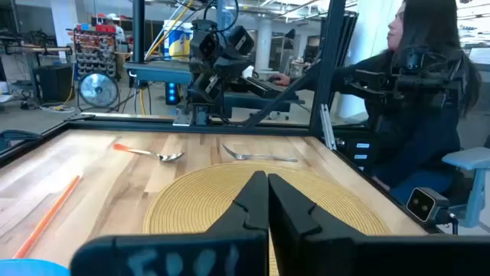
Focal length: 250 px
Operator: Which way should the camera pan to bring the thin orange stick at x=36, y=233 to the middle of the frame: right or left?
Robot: left
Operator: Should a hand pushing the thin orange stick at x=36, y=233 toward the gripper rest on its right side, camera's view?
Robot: no
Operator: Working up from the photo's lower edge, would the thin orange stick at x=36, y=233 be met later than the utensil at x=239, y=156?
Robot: no
